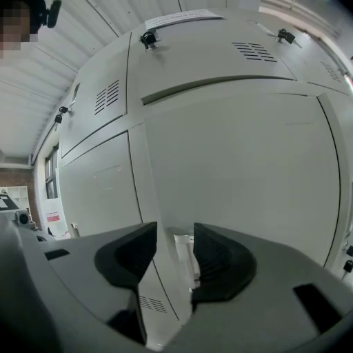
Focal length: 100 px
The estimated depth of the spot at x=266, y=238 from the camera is 0.09 m.
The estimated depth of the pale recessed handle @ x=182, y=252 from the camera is 0.12 m.
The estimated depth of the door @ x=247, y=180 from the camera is 0.10 m.
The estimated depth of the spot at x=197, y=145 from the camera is 0.11 m.
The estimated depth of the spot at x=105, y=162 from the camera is 0.15 m.
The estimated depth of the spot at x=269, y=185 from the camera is 0.09 m.
